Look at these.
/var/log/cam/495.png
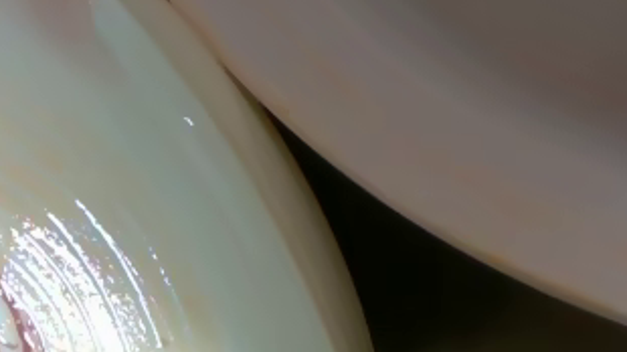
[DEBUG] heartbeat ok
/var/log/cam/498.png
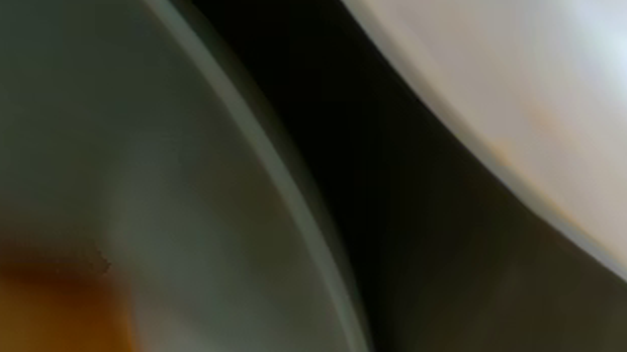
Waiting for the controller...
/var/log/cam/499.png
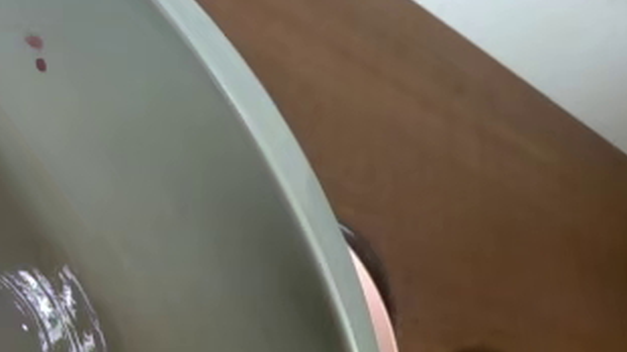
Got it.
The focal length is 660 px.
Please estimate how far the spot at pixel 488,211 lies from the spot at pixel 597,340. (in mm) 159
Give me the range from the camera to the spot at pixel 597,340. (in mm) 548
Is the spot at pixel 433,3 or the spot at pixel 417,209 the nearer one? spot at pixel 417,209
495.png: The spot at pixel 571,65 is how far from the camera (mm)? 80
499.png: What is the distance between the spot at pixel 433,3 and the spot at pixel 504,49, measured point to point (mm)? 95
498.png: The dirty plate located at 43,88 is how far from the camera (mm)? 89
